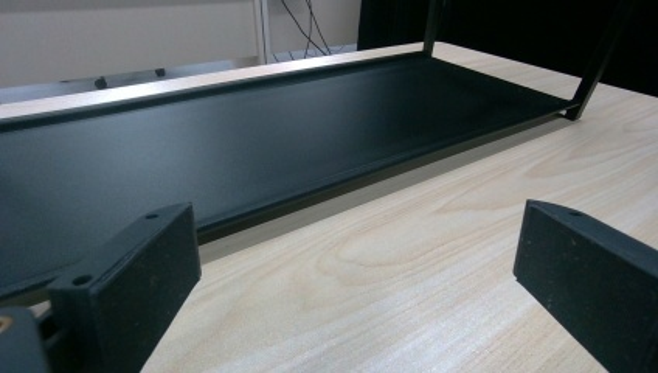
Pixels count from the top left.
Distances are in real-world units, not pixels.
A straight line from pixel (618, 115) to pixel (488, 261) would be 10.3 in long.
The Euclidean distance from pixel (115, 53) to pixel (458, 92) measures 54.5 in.
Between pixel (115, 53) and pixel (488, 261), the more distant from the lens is pixel (115, 53).
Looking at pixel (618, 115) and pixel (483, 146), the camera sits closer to pixel (483, 146).
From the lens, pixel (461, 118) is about 10.8 in away.
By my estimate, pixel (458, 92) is 12.9 in from the camera.
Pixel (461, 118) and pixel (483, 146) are 1.5 in apart.
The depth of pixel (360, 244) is 6.6 in.
